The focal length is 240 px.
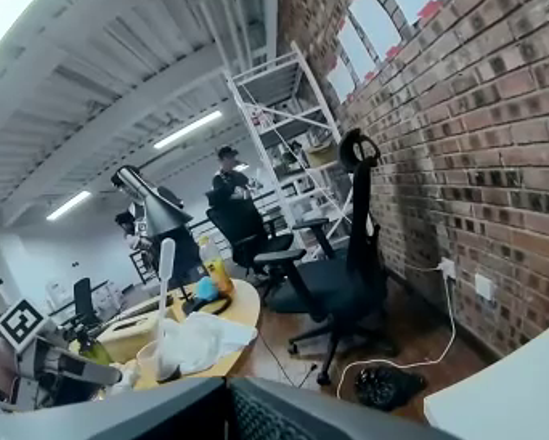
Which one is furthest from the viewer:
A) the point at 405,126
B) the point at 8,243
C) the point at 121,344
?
the point at 8,243

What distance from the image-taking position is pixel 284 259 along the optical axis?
104.2 cm

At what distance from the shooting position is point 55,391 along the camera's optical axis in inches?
7.69

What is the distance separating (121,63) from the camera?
2.229 metres

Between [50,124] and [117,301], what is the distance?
124.69 inches

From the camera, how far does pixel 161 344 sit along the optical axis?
1.334 ft

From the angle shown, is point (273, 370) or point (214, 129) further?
point (214, 129)

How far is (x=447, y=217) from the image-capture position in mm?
1029

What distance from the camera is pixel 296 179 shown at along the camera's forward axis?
80.07 inches

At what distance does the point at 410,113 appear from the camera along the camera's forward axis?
1.019m

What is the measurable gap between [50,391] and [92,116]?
379.6 centimetres

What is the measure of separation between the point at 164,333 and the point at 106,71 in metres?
3.118

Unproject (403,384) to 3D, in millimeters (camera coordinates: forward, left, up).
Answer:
(898, -611, -699)

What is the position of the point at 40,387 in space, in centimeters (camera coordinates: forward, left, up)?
(17.8, 30.3, -21.6)

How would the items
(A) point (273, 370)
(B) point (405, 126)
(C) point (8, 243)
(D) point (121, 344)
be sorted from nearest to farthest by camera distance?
(D) point (121, 344), (B) point (405, 126), (A) point (273, 370), (C) point (8, 243)

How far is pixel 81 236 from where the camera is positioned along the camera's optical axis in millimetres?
4003

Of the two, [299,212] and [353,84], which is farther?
[299,212]

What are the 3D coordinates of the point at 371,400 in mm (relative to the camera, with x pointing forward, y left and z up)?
(897, -473, -781)

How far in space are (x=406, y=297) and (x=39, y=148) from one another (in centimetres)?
460.2

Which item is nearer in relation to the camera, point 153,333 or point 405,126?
point 153,333

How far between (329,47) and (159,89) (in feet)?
7.976

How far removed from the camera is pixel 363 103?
138.5 centimetres

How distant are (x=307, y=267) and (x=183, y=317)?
96.9 centimetres
